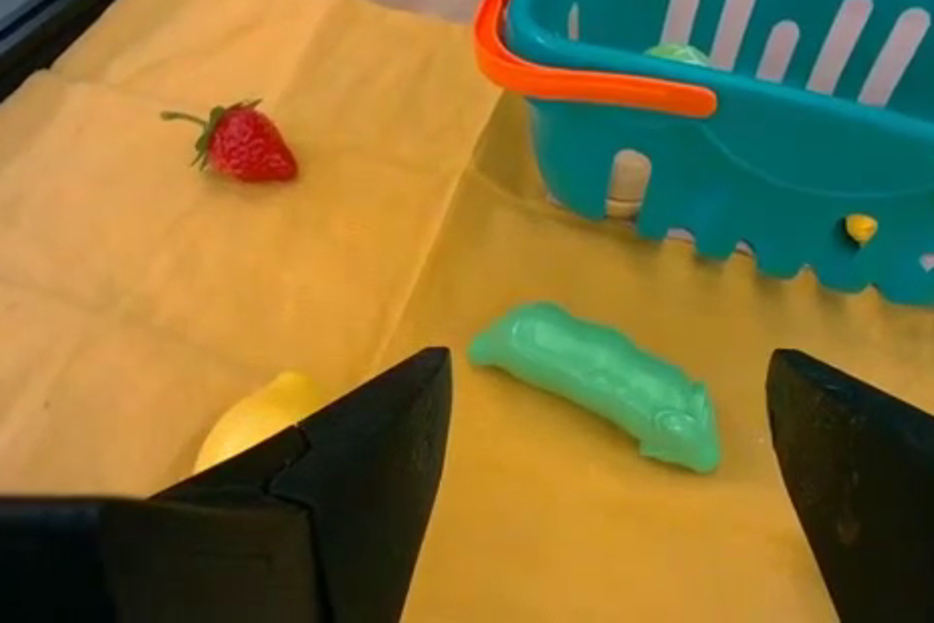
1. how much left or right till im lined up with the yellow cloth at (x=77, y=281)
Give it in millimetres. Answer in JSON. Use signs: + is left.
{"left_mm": 185}
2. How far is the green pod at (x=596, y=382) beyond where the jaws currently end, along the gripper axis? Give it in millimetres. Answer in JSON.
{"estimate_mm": 90}
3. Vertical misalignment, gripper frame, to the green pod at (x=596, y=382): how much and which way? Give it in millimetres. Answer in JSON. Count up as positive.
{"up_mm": -52}
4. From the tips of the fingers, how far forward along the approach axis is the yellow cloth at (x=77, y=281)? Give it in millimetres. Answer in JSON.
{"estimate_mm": 128}
